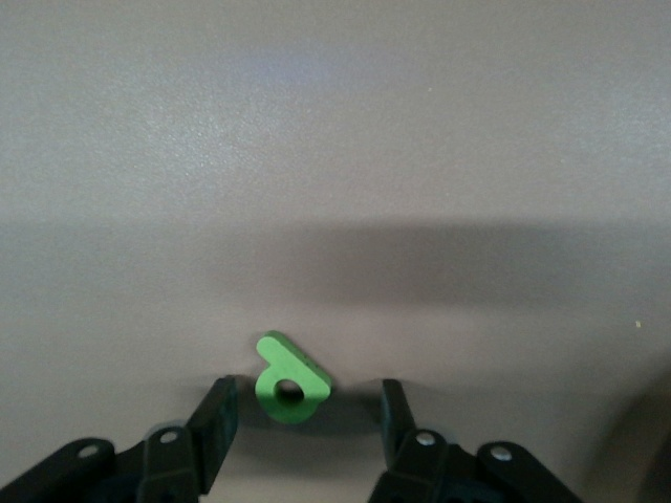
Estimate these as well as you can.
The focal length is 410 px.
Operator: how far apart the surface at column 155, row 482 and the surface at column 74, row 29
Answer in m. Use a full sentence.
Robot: The distance separating the surface at column 155, row 482 and the surface at column 74, row 29 is roughly 0.149m.
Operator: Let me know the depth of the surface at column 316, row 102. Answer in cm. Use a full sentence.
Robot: The surface at column 316, row 102 appears at a camera distance of 14.0cm.
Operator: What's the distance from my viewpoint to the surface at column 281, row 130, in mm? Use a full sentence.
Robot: The distance from the camera to the surface at column 281, row 130 is 142mm.
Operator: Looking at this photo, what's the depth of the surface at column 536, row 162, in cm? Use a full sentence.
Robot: The range from the camera to the surface at column 536, row 162 is 13.9cm.
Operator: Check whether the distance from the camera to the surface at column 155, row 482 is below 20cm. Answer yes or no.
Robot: yes
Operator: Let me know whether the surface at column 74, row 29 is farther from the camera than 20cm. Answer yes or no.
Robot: no
